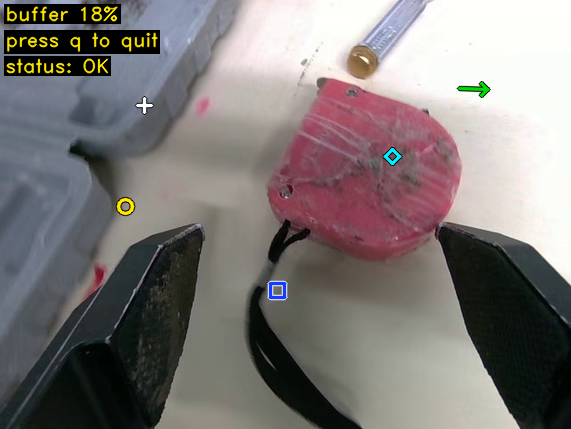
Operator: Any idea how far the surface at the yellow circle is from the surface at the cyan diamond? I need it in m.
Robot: 0.095 meters
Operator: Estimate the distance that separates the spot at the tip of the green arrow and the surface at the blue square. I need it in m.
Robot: 0.119 meters
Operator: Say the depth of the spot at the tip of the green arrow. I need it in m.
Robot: 0.143 meters
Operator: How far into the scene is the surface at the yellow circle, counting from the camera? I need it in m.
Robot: 0.128 meters
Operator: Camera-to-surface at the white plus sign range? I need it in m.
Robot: 0.123 meters
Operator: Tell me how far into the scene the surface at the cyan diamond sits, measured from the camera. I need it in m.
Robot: 0.111 meters
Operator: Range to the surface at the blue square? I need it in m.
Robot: 0.111 meters
